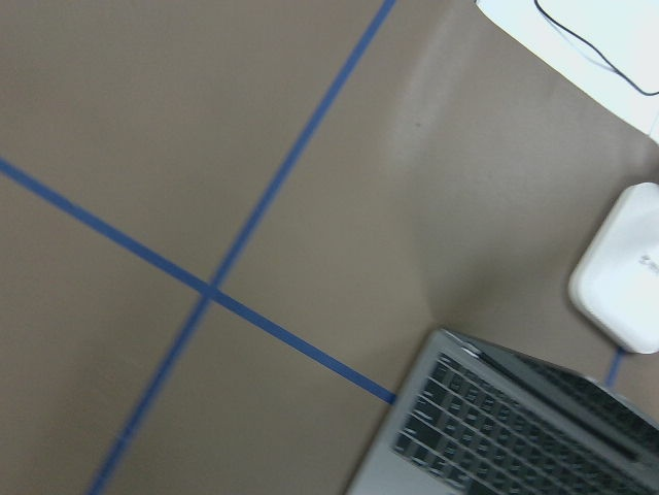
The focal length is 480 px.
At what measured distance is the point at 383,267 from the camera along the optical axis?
454 mm

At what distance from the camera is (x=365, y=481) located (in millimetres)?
424

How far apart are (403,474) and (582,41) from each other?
19.35 inches

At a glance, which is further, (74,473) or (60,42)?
(60,42)

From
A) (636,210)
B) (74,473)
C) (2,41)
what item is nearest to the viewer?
(74,473)

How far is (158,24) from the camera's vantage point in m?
0.446

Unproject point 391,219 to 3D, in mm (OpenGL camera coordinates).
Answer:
(60, 29, -461)

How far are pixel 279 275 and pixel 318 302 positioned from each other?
0.044 m

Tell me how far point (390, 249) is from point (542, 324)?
172mm

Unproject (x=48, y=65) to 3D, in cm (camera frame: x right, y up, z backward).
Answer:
(-25.1, 16.4, -42.5)

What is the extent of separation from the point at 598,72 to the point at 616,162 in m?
0.102

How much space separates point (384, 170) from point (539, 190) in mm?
168

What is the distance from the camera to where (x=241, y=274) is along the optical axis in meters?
0.431

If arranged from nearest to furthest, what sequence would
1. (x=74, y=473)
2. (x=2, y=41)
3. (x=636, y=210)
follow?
1. (x=74, y=473)
2. (x=2, y=41)
3. (x=636, y=210)

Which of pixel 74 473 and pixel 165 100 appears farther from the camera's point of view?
pixel 165 100

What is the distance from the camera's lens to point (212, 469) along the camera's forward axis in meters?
0.407

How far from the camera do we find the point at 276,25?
1.528 ft

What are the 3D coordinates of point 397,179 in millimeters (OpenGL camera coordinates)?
(67, 68, -468)

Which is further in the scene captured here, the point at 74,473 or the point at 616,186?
the point at 616,186

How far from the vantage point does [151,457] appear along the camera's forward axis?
1.312 ft

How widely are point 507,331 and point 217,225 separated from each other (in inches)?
11.63

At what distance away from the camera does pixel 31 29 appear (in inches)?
16.77

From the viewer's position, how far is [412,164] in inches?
18.62
